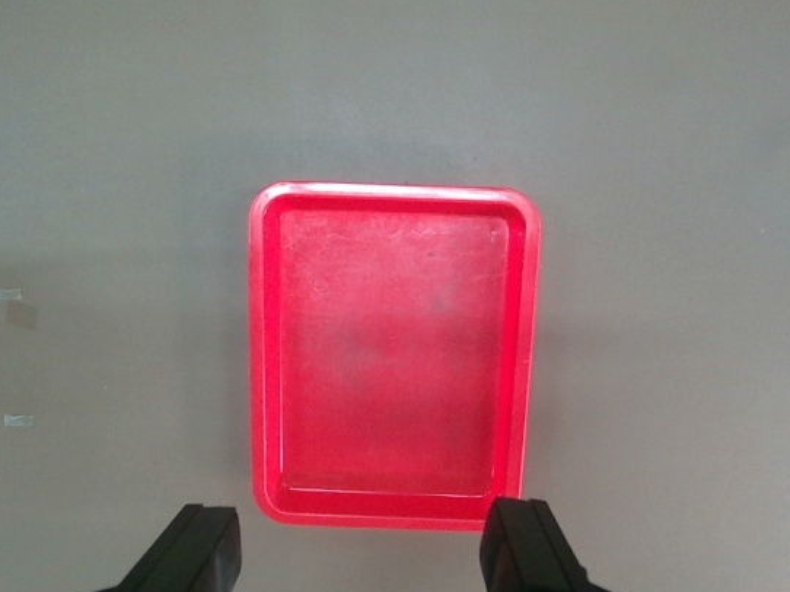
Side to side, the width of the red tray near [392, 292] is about 26.4 centimetres.
